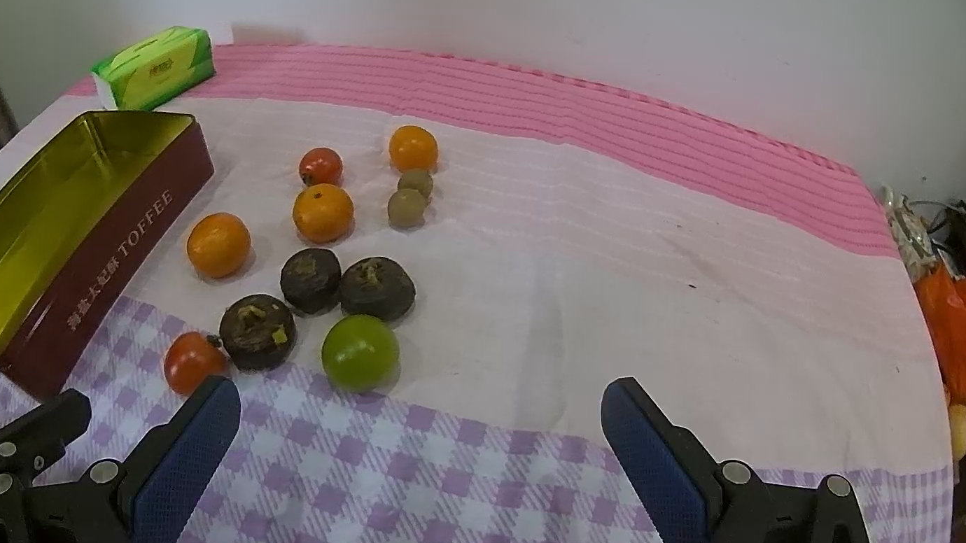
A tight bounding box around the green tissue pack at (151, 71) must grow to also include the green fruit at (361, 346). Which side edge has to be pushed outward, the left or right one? Right.
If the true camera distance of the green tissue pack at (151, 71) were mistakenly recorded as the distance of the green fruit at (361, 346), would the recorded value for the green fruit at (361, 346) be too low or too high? Too high.
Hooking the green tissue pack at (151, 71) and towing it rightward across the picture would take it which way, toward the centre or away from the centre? Toward the centre.
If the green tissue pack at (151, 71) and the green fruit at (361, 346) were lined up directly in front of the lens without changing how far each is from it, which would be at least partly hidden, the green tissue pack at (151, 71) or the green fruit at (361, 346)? The green tissue pack.
